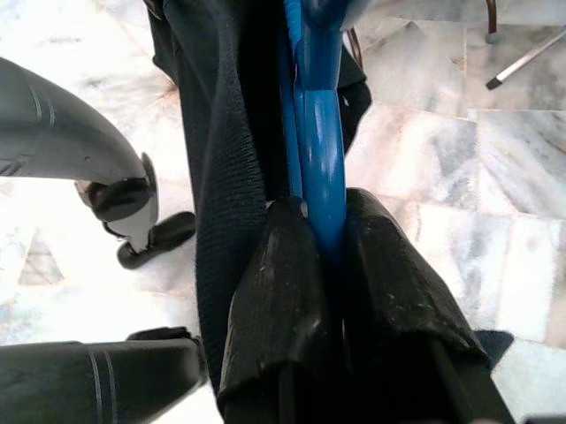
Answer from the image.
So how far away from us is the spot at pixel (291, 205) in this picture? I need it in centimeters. 8.5 cm
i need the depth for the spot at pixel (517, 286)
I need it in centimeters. 83.6 cm
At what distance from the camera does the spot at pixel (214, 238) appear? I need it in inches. 3.5 in
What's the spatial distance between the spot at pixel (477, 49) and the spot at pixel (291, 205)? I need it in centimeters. 120.9 cm
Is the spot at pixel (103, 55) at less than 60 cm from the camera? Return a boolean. false
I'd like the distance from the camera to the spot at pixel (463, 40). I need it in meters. 1.053 m
